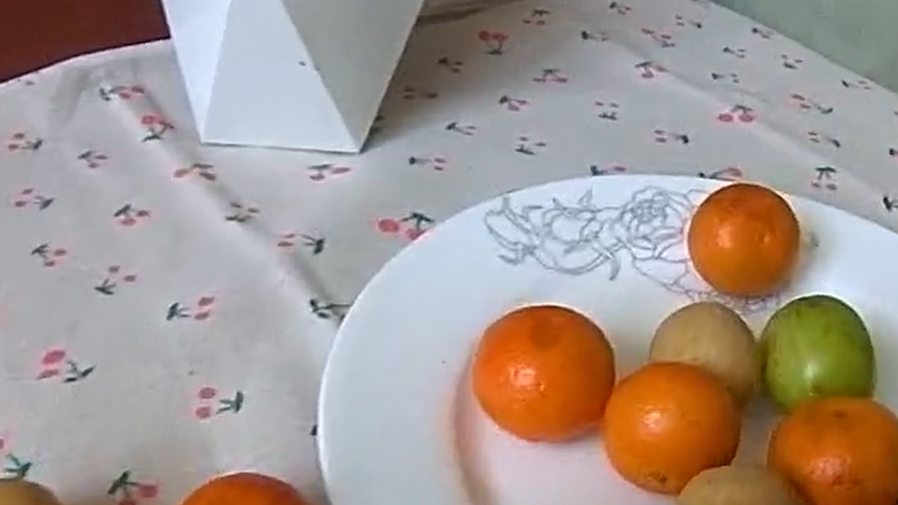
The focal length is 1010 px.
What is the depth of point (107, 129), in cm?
32.4
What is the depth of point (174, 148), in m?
0.316
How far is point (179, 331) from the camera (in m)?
0.243
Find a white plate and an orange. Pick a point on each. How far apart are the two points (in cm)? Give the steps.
White plate: at (411, 450), depth ≈ 21.1 cm
Orange: at (545, 365), depth ≈ 21.4 cm
Offset in the image plane ≈ 3.4 cm
Depth offset = 21.4 − 21.1 = 0.3 cm
Distance = √(offset in the image plane² + depth offset²) = √(3.4² + 0.3²) = 3.4 cm
